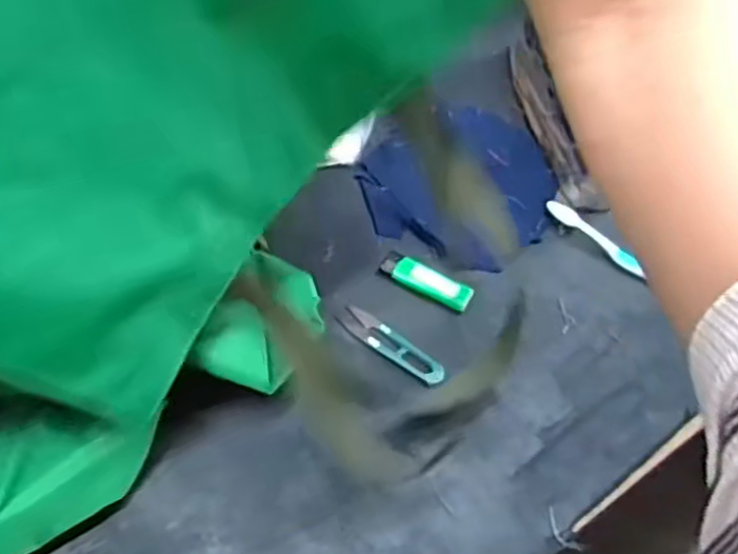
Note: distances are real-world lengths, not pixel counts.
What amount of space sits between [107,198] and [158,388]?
131 millimetres

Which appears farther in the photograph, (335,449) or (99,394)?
(335,449)

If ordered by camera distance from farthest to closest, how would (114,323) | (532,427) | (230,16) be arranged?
(532,427)
(114,323)
(230,16)

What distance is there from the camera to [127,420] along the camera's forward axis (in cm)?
46.8

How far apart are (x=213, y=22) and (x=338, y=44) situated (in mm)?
69

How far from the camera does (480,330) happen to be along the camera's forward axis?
61.3 cm

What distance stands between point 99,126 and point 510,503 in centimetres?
38.4

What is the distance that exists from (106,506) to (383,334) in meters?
0.252

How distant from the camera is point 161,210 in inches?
17.24

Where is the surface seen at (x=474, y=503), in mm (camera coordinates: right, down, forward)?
(79, 171, 538)

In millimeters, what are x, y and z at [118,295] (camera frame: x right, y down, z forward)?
(-156, 12, 444)

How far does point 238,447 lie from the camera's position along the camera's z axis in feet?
1.782

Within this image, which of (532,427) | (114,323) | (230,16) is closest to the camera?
(230,16)

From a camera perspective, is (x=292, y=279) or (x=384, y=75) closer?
(x=384, y=75)

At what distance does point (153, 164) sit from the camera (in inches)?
16.73

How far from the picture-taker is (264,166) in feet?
1.486

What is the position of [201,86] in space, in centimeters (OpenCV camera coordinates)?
(-9.5, -10.7, 41.4)

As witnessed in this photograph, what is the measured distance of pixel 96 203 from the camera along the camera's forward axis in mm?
419

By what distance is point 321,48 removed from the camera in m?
0.414

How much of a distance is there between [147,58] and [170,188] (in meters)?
0.075

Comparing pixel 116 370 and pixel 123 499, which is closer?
pixel 116 370

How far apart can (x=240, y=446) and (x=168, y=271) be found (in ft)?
0.533

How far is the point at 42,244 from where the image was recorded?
412 mm
